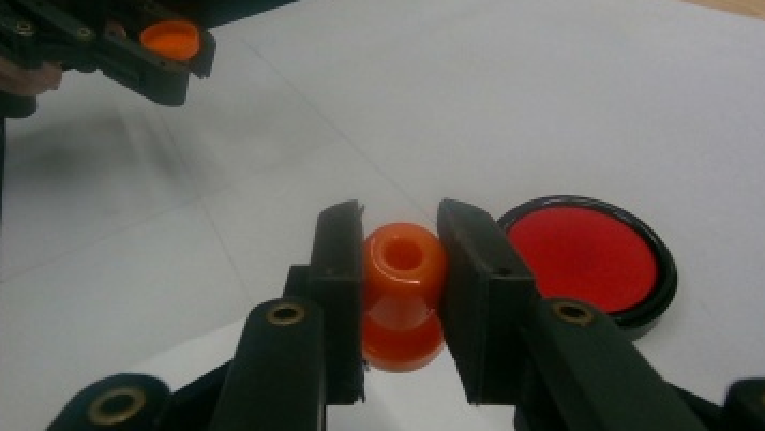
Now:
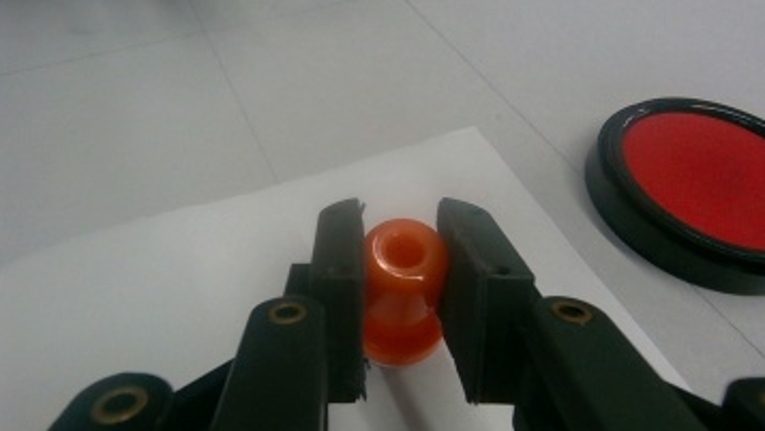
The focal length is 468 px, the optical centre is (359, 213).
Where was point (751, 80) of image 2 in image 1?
[625, 163]
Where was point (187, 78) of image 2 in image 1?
[188, 237]
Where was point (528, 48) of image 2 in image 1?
[445, 166]
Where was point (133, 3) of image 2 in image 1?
[147, 181]
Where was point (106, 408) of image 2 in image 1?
on the gripper
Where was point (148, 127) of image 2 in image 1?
[162, 281]
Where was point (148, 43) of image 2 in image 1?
[159, 214]
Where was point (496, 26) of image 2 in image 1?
[421, 152]
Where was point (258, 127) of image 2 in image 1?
[240, 269]
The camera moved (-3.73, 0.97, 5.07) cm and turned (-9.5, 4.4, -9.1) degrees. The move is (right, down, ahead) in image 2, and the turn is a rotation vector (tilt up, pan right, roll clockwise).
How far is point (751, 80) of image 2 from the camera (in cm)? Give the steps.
Match in image 1: (625, 163)
Lens distortion: small
Without the rotation = (625, 163) rotated by (9.5, -4.4, 9.1) degrees = (596, 126)
Parallax in x = 596 - 751 = -155 px
Pixels from centre = 596 - 359 = 237 px
Depth = (focal length * move right - pixels from centre * move ahead) / parallax = (468 * (-3.73) - 237 * 5.07) / (-155) = (-1745.64 - 1201.59) / (-155) = -2947.23 / (-155) = 19.0 cm
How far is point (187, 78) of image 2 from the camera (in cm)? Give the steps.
Match in image 1: (188, 237)
Lens distortion: small
Without the rotation = (188, 237) rotated by (9.5, -4.4, 9.1) degrees = (149, 127)
Parallax in y = 127 - 78 = 49 px
Pixels from centre = 127 - 213 = -86 px
Depth = (focal length * move down - pixels from centre * move ahead) / parallax = (468 * 0.97 - (-86) * 5.07) / 49 = (453.96 - (-436.02)) / 49 = 889.98 / 49 = 18.2 cm
